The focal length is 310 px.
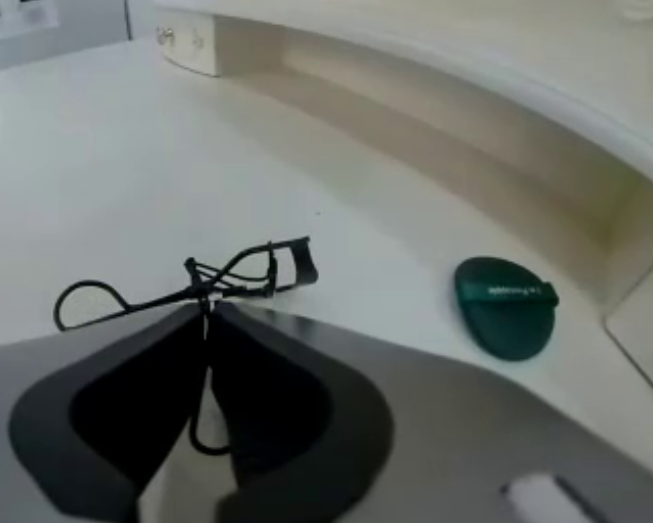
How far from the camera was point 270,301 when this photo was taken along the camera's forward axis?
146mm

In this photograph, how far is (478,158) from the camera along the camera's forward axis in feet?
0.820

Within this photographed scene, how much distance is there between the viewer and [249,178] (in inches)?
7.41

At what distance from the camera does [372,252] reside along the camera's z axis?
169 mm

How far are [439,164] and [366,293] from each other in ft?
0.447

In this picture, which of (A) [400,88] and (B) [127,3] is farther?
(B) [127,3]

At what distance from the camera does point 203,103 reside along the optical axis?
24.5cm

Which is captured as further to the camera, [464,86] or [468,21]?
[464,86]

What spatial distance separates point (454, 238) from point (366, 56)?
21.1cm

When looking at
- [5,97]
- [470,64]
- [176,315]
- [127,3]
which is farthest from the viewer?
[127,3]

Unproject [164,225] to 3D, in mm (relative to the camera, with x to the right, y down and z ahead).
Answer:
(-85, -15, 150)

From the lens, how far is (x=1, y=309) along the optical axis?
96mm

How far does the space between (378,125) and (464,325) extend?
0.182 m

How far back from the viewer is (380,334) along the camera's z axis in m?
0.142

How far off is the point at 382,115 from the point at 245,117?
12.9 cm

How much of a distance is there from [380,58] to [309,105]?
8.9 cm

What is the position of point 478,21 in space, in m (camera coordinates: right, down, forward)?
(0.133, -0.167, 0.196)

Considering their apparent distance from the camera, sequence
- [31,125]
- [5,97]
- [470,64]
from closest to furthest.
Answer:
[470,64]
[31,125]
[5,97]

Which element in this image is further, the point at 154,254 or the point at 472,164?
the point at 472,164

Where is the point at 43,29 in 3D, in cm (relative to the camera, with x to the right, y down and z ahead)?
(-84.3, -67.3, 49.0)

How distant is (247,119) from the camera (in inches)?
9.28

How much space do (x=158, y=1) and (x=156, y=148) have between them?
9.69 inches

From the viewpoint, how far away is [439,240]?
0.184 metres
